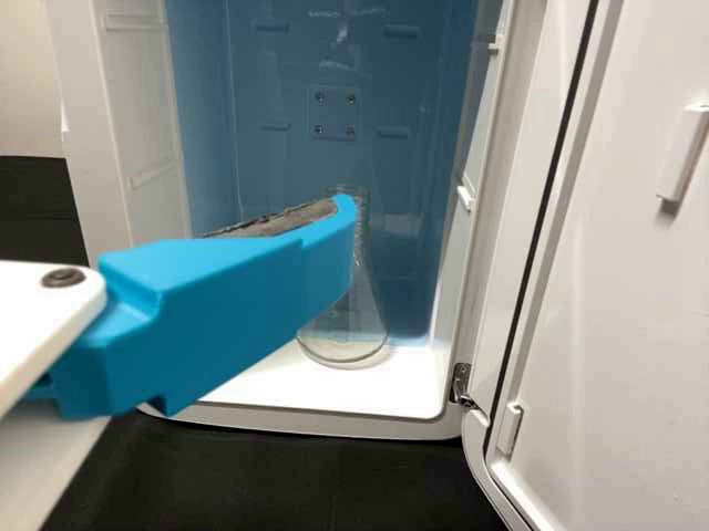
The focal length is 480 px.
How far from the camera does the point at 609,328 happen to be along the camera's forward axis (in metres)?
0.215

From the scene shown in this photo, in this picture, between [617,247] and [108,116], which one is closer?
[617,247]

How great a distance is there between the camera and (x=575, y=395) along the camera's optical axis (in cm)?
23.9

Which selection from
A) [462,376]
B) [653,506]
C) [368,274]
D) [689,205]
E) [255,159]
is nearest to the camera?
[689,205]

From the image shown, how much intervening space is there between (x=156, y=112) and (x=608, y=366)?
30.2 centimetres

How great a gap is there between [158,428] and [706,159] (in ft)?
1.220

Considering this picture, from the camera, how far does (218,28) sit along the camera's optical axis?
407 mm

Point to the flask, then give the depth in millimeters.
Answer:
[349, 321], 394 millimeters

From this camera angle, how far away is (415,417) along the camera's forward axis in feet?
1.152

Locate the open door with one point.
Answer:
(654, 278)

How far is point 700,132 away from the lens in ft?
0.554

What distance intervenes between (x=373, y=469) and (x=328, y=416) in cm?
4.8

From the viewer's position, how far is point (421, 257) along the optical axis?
50.7 centimetres

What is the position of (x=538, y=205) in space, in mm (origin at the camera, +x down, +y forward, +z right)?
(-31, 241, 94)

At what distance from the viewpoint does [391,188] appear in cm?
48.1

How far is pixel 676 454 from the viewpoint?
0.190 metres

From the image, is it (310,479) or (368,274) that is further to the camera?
(368,274)

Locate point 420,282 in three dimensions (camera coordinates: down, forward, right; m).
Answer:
(0.017, 0.509, 0.074)
